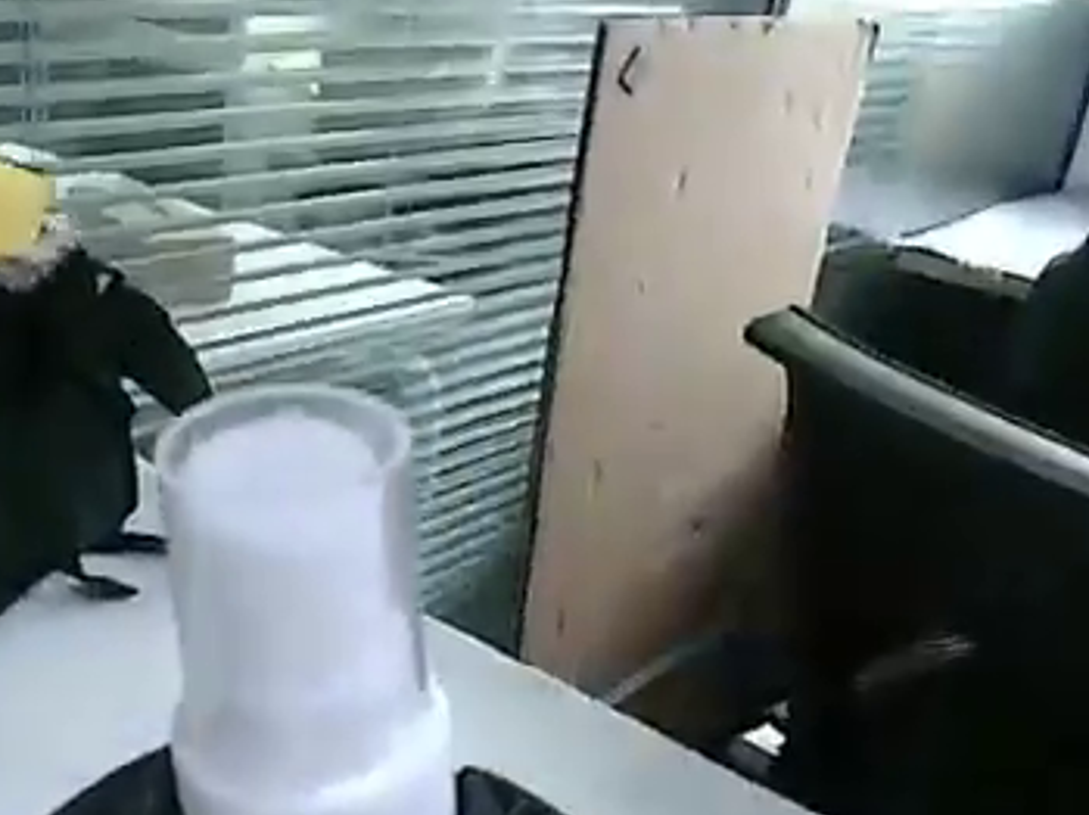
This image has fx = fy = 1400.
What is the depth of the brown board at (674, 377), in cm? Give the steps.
Actual size ≈ 59.6 cm
Endpoints: (619, 681), (739, 20)
Size in pixels = √((739 - 619)² + (681 - 20)²) = 672 px
Depth = focal length × actual size / size in pixels = 1400 × 59.6 / 672 = 124.2 cm
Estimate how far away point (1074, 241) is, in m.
1.46
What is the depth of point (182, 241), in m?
0.90
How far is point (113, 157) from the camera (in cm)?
84.4
